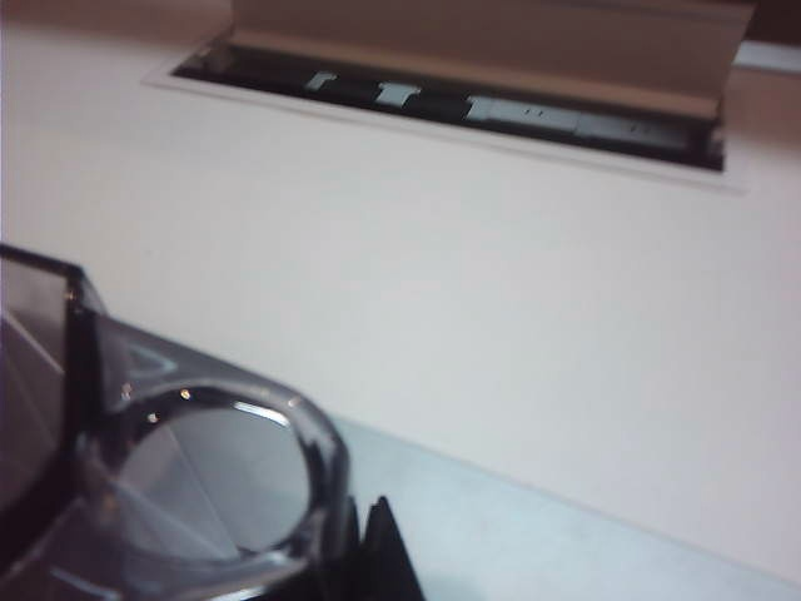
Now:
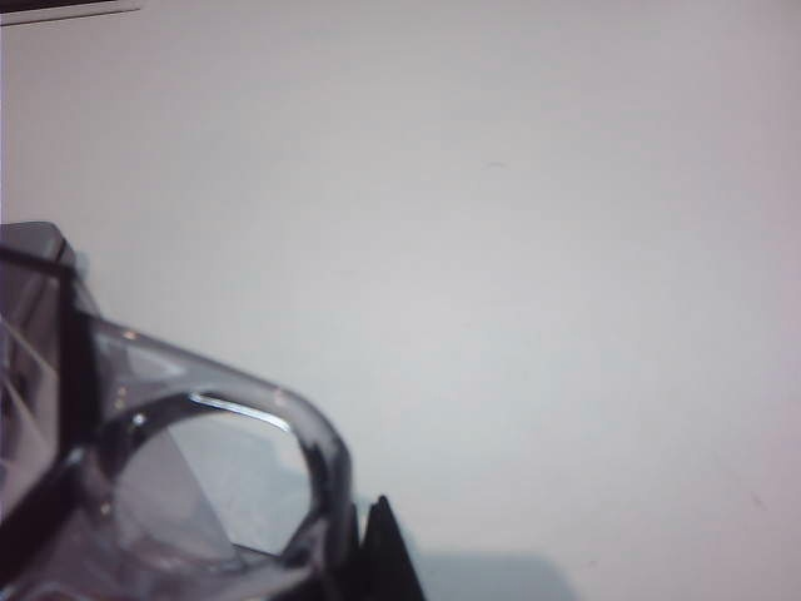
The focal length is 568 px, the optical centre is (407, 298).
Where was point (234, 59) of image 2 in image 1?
out of view
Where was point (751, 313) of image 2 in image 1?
out of view
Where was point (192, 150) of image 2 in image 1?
out of view
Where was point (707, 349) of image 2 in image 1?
out of view
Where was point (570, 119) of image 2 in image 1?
out of view
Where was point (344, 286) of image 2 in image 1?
out of view
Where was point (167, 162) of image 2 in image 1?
out of view
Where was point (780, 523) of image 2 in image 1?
out of view
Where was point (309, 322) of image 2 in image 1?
out of view
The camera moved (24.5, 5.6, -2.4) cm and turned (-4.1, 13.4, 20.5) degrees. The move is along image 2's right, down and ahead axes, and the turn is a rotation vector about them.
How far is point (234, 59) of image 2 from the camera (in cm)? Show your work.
In image 1: out of view, so can't triangulate
Estimated depth ≈ 31.4 cm
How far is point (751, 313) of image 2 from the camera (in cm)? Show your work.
In image 1: out of view, so can't triangulate
Estimated depth ≈ 18.9 cm
